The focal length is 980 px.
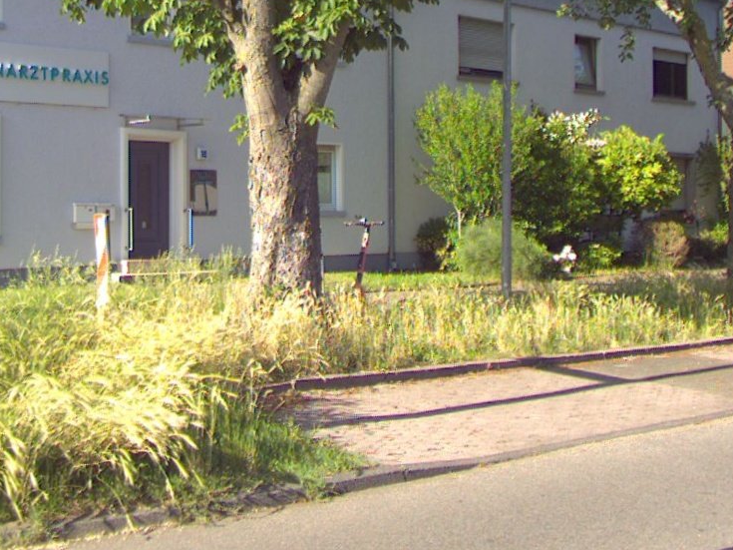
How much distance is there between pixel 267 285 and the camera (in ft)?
28.3

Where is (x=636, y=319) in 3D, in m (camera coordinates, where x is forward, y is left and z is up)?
(11.84, -2.91, -0.44)

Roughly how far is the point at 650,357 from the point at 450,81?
12987mm

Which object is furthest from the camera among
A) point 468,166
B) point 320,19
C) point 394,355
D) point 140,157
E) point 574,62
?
point 574,62

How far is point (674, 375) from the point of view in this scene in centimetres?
952

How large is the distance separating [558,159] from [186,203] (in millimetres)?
8580

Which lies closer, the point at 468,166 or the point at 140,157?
the point at 140,157

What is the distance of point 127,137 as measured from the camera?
55.0 ft

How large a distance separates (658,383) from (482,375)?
4.79 feet

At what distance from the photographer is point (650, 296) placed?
42.4ft

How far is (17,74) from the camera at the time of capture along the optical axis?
1480 cm

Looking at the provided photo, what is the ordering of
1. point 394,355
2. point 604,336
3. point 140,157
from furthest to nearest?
point 140,157, point 604,336, point 394,355

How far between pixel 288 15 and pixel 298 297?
2603 millimetres

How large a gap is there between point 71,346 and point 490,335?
16.0ft

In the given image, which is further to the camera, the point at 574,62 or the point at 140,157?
the point at 574,62

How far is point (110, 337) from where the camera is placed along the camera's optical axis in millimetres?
6500

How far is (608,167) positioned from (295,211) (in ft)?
48.8

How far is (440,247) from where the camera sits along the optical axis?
21.0 metres

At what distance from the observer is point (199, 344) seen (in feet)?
22.3

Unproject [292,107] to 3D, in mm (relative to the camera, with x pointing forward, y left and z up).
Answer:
(8934, 673, 1464)

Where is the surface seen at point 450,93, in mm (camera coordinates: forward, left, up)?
(20985, -1680, 3634)

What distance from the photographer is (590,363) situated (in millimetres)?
9890

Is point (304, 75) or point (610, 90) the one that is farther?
point (610, 90)
